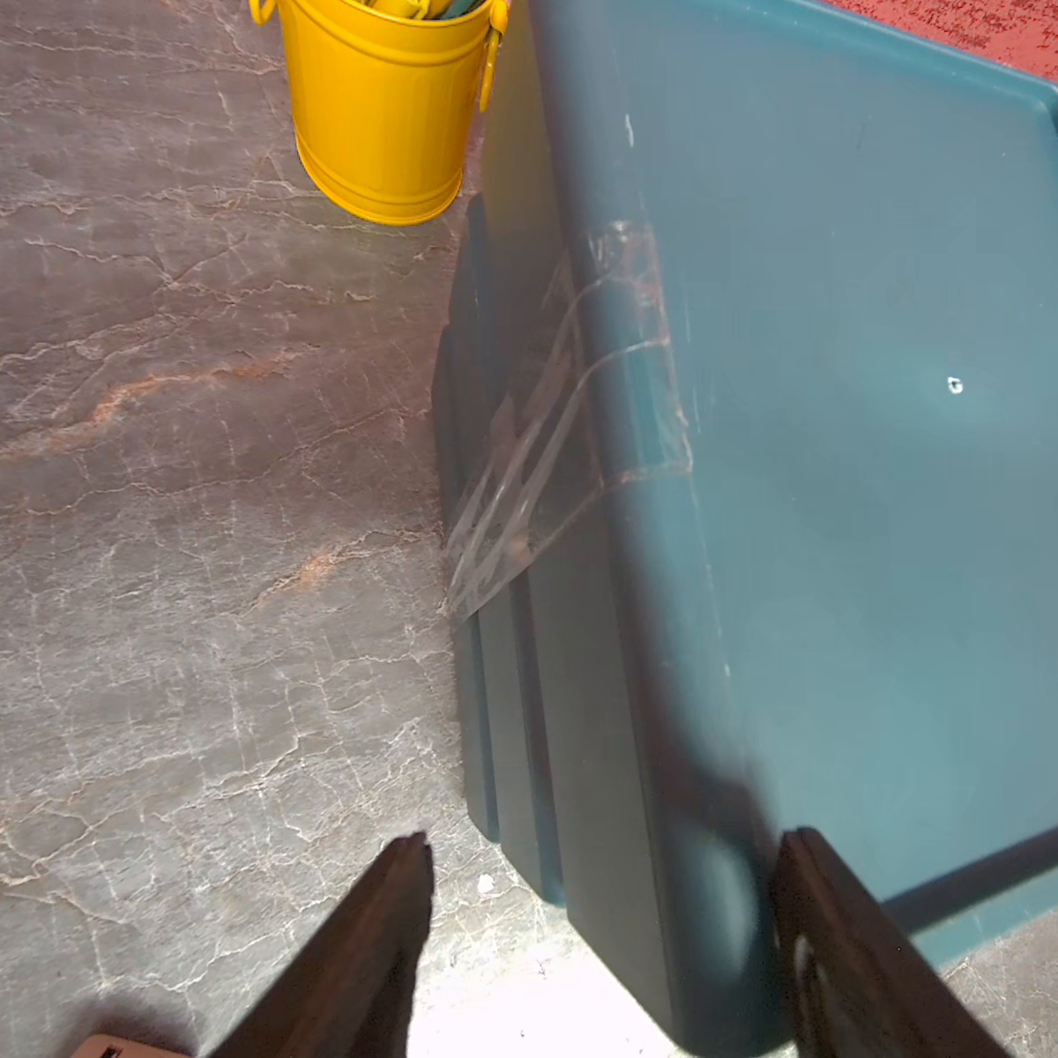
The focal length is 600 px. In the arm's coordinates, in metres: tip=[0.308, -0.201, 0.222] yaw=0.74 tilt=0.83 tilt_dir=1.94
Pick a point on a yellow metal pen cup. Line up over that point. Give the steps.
Yellow metal pen cup: at (389, 75)
Spot straight below the gripper: (440, 764)
Error right in the picture ≈ -0.052 m
Error up in the picture ≈ 0.275 m
Picture right, in the arm's axes = (cos(yaw), sin(yaw)) = (cos(0.74), sin(0.74)) = (0.738, 0.674)
Picture up, in the arm's axes = (-sin(yaw), cos(yaw)) = (-0.674, 0.738)
Move = error right × picture right + error up × picture up = -0.052 × (0.738, 0.674) + 0.275 × (-0.674, 0.738) = (-0.224, 0.168) m
New position = tip + move = (0.308, -0.201) + (-0.224, 0.168) = (0.084, -0.033) m
Distance to move = √((-0.224)² + 0.168²) = 0.280 m
Lined up to begin with (within 0.02 m)? 0.280 ≥ 0.02, so no
